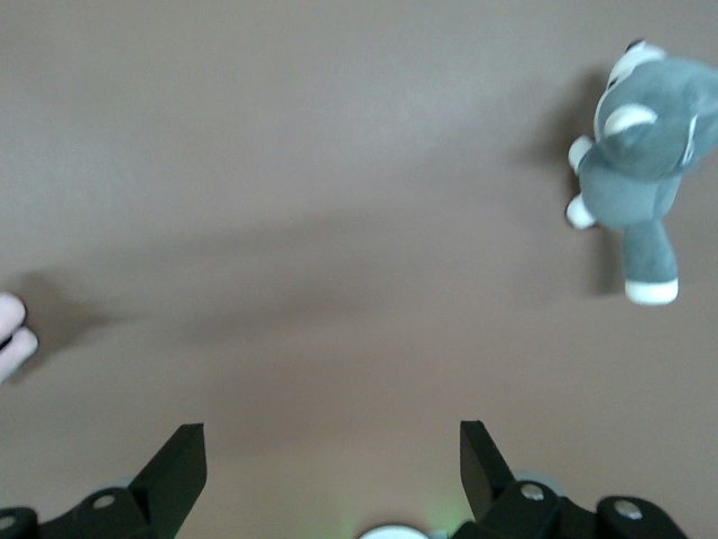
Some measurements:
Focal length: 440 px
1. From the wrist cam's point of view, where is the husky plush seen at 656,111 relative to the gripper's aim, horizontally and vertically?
Right by 11.2 in / up by 7.0 in
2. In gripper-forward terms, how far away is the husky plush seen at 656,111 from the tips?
9.9 in
